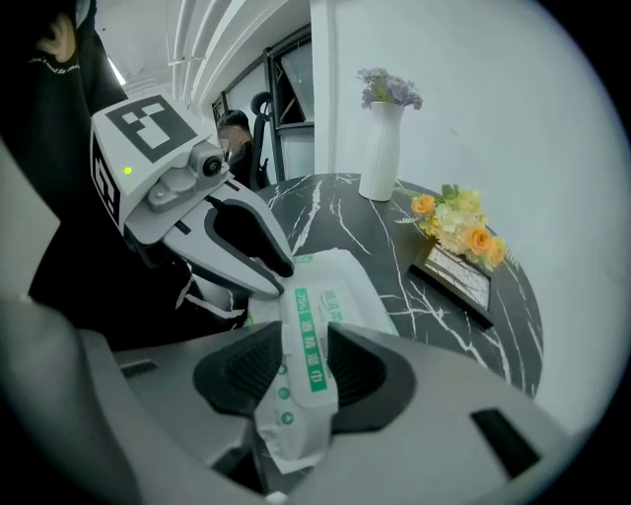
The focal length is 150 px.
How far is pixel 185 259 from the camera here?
8.6cm

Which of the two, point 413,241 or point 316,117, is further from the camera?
point 316,117

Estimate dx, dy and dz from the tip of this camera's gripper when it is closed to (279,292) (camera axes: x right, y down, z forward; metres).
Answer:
(-0.020, -0.017, 0.019)

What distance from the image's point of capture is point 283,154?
58.69 inches

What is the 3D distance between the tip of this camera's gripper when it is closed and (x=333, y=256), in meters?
0.079

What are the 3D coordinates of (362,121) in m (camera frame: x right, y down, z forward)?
(0.235, -0.582, 0.522)

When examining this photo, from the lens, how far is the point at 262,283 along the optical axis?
115 mm

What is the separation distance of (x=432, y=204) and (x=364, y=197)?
18.4cm

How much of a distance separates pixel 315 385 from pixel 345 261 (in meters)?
0.114

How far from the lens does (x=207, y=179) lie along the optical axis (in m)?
0.102

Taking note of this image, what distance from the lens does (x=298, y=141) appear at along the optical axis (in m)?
1.277

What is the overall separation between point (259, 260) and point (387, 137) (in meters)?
0.372

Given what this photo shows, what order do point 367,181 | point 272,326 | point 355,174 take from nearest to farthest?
1. point 272,326
2. point 367,181
3. point 355,174

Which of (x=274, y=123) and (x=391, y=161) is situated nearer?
(x=391, y=161)

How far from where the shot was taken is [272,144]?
137.6 cm

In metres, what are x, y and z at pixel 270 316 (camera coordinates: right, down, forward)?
(-0.034, 0.056, 0.120)

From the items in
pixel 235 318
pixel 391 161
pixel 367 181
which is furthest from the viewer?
pixel 367 181

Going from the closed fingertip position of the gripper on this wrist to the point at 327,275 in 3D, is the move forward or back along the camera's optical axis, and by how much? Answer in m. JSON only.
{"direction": "forward", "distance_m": 0.034}

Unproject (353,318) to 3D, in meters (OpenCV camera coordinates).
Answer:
(0.034, 0.053, 0.108)

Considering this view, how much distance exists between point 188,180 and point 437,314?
0.295 metres

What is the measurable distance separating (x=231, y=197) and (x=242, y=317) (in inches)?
5.25

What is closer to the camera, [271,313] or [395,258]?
[271,313]

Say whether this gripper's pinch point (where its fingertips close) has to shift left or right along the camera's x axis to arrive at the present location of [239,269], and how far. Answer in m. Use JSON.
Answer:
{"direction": "left", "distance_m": 0.046}

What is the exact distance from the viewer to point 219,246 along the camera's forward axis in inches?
3.96

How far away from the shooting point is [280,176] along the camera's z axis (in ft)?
5.360

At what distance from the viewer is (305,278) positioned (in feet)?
0.461
